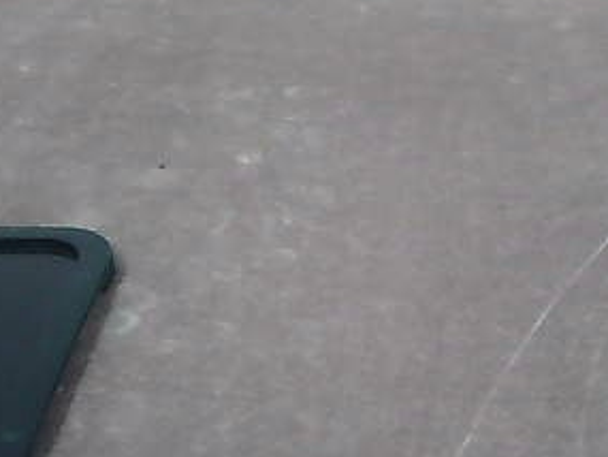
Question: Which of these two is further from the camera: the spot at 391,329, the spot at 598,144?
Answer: spot at 598,144

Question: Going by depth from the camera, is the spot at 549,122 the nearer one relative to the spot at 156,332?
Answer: no

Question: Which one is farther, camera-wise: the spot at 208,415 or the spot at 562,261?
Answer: spot at 562,261

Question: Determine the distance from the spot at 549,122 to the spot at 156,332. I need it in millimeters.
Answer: 254

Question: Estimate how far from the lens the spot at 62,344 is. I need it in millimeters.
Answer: 333

